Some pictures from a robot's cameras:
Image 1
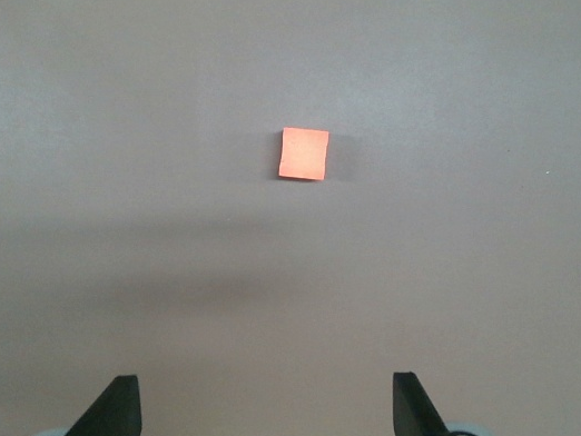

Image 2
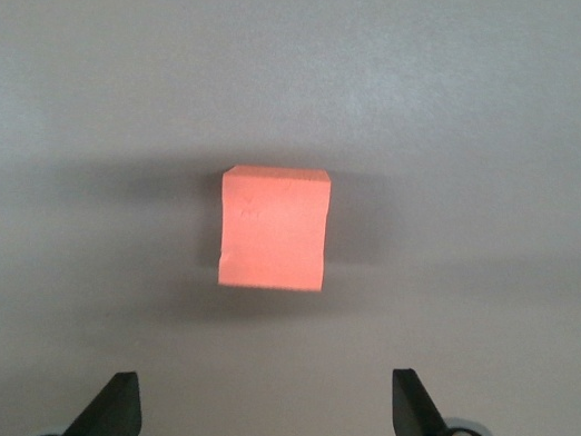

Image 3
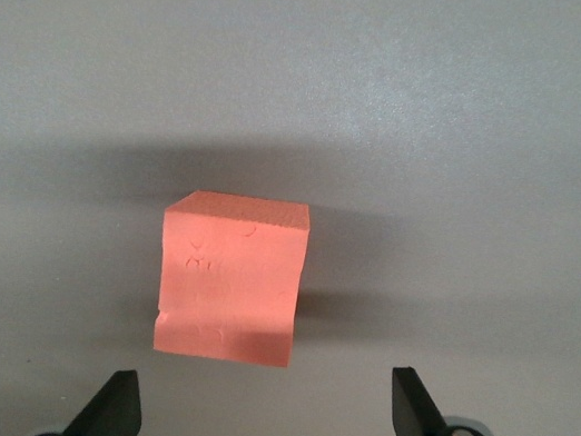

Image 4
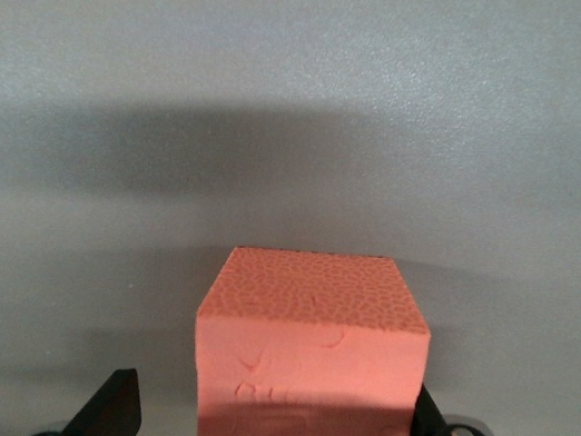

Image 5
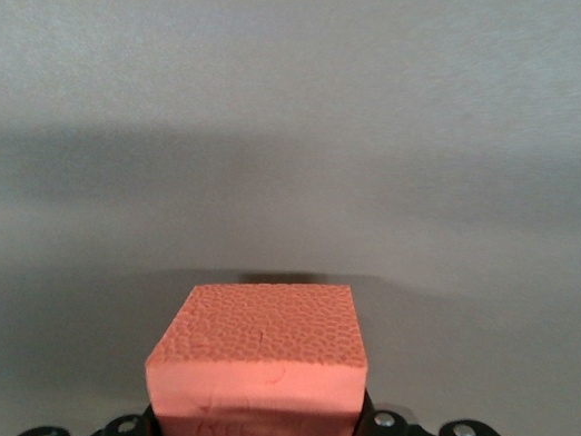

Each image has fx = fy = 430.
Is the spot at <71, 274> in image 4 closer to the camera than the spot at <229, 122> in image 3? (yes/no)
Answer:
Yes
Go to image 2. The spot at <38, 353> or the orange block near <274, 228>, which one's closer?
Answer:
The orange block near <274, 228>
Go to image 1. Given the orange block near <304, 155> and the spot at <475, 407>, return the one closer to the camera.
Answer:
The orange block near <304, 155>
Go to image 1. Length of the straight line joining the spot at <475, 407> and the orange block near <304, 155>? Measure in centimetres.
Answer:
48.4 centimeters
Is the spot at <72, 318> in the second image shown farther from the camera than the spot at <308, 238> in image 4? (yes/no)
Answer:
Yes
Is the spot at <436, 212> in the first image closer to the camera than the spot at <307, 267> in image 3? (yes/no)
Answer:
No
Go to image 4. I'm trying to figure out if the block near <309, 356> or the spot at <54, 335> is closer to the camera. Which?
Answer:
The block near <309, 356>
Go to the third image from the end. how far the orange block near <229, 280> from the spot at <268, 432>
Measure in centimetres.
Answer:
12.4 centimeters
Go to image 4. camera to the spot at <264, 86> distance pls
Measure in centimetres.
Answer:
14.6 centimeters
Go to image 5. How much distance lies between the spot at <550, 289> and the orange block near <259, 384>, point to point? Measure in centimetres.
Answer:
13.7 centimeters
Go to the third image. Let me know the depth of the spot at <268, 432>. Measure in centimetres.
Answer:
25.3 centimeters
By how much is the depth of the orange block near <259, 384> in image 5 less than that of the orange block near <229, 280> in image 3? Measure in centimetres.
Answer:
6.7 centimeters
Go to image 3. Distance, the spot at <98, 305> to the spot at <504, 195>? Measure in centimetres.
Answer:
22.7 centimeters
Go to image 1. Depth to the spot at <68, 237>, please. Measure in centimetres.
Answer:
64.4 centimeters
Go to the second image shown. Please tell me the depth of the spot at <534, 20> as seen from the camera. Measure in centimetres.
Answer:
26.1 centimeters
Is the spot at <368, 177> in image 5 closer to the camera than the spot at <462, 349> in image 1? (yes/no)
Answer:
Yes
